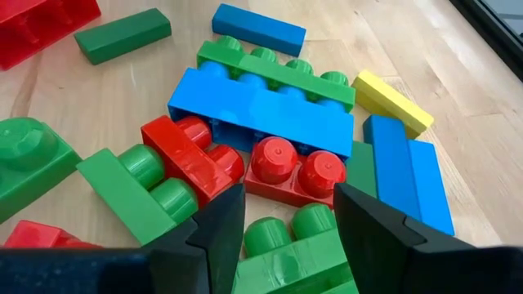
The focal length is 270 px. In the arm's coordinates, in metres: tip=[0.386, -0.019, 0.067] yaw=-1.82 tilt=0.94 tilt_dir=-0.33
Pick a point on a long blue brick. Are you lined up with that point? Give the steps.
Long blue brick: pixel (253, 28)
Going straight down, the gripper lands at: (272, 229)
Gap right in the image: about -0.016 m
Gap up in the image: about 0.191 m
Image right, in the arm's axes = (cos(yaw), sin(yaw)) = (cos(-1.82), sin(-1.82)) = (-0.247, -0.969)
Image up, in the arm's axes = (-sin(yaw), cos(yaw)) = (0.969, -0.247)
Move = gap right * image right + gap up * image up = -0.016 * (-0.247, -0.969) + 0.191 * (0.969, -0.247) = (0.189, -0.032) m
New position = tip + move = (0.386, -0.019) + (0.189, -0.032) = (0.575, -0.051) m
Distance to move = sqrt(0.189^2 + (-0.032)^2) = 0.192 m
Lined up (within 0.02 m)? 0.192 >= 0.02, so no
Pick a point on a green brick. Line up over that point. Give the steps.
Green brick: pixel (129, 33)
Going straight down, the gripper lands at: (272, 229)
Gap right in the image: about -0.121 m
Gap up in the image: about 0.158 m
Image right, in the arm's axes = (cos(yaw), sin(yaw)) = (cos(-1.82), sin(-1.82)) = (-0.247, -0.969)
Image up, in the arm's axes = (-sin(yaw), cos(yaw)) = (0.969, -0.247)
Move = gap right * image right + gap up * image up = -0.121 * (-0.247, -0.969) + 0.158 * (0.969, -0.247) = (0.183, 0.078) m
New position = tip + move = (0.386, -0.019) + (0.183, 0.078) = (0.569, 0.059) m
Distance to move = sqrt(0.183^2 + 0.078^2) = 0.199 m
Lined up before the move (within 0.02 m)? 0.199 >= 0.02, so no
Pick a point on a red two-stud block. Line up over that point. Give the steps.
Red two-stud block: pixel (291, 179)
Going straight down, the gripper lands at: (272, 229)
Gap right in the image: about 0.013 m
Gap up in the image: about 0.033 m
Image right, in the arm's axes = (cos(yaw), sin(yaw)) = (cos(-1.82), sin(-1.82)) = (-0.247, -0.969)
Image up, in the arm's axes = (-sin(yaw), cos(yaw)) = (0.969, -0.247)
Move = gap right * image right + gap up * image up = 0.013 * (-0.247, -0.969) + 0.033 * (0.969, -0.247) = (0.029, -0.021) m
New position = tip + move = (0.386, -0.019) + (0.029, -0.021) = (0.415, -0.040) m
Distance to move = sqrt(0.029^2 + (-0.021)^2) = 0.036 m
Lined up before the move (within 0.02 m)? 0.036 >= 0.02, so no
